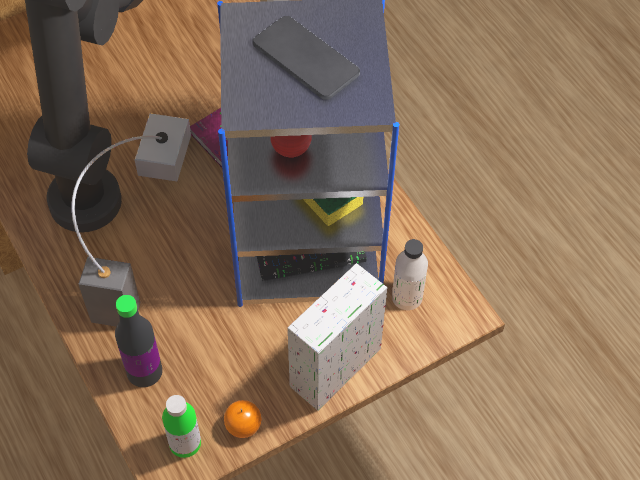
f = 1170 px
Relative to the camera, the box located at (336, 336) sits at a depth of 6 feet.
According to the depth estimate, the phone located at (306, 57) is 5 feet from the camera.
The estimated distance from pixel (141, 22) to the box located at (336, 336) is 3 feet.
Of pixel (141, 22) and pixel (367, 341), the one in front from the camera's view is pixel (367, 341).
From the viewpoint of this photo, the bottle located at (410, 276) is 6 feet away.
